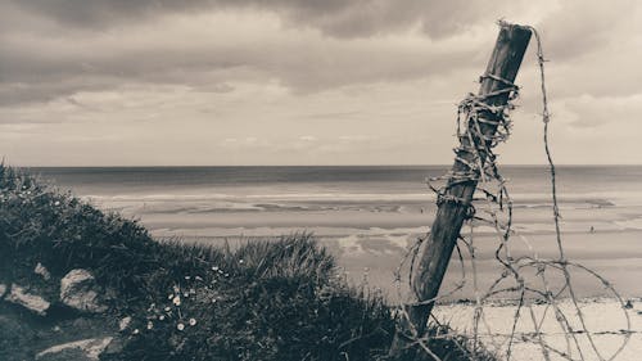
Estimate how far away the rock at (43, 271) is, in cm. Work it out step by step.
Opposite edges: (35, 266), (50, 278)
True size: about 18.6 cm
Apparent size = sqrt((50 - 35)^2 + (278 - 266)^2) = 19 px
Focal length: about 470 px
Depth = focal length * true size / apparent size = 470 * 18.6 / 19 = 460.1 cm
